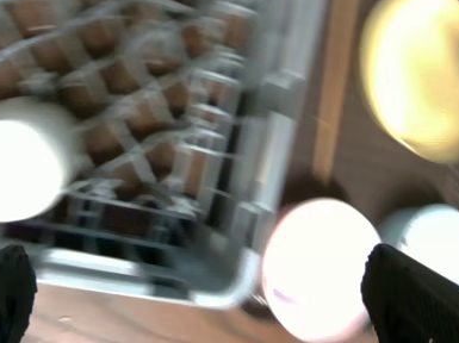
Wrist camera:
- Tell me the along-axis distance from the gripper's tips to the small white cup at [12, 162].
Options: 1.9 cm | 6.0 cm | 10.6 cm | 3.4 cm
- 10.6 cm
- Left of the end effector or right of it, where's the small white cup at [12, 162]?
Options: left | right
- left
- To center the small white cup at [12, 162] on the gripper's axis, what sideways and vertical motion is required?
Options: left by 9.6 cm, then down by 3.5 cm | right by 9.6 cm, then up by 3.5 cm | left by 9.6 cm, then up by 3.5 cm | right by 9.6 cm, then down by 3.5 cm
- left by 9.6 cm, then down by 3.5 cm
